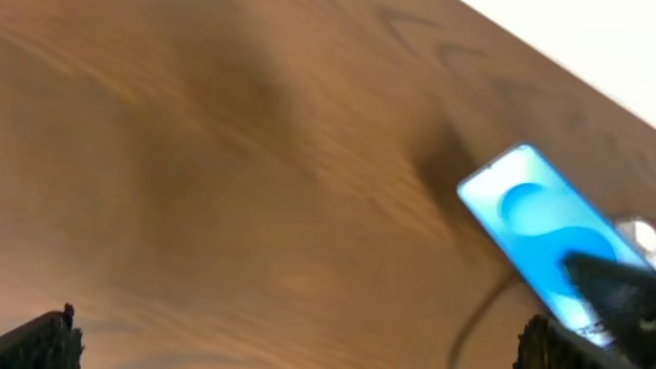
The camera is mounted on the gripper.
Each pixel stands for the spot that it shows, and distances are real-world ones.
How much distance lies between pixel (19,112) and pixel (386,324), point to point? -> The distance is about 0.387 m.
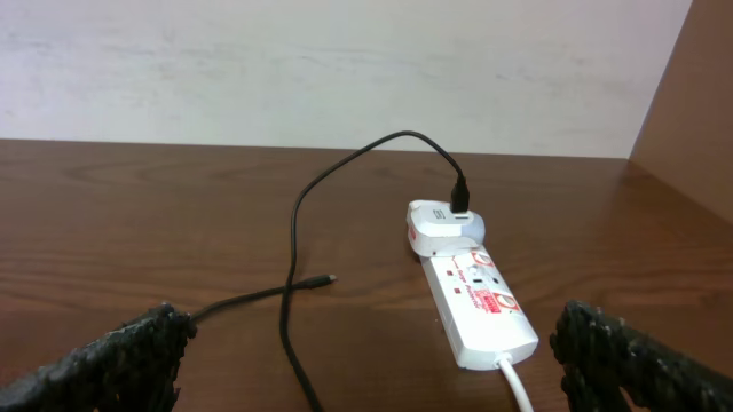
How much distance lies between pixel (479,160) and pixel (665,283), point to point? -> The distance is about 0.311 m.
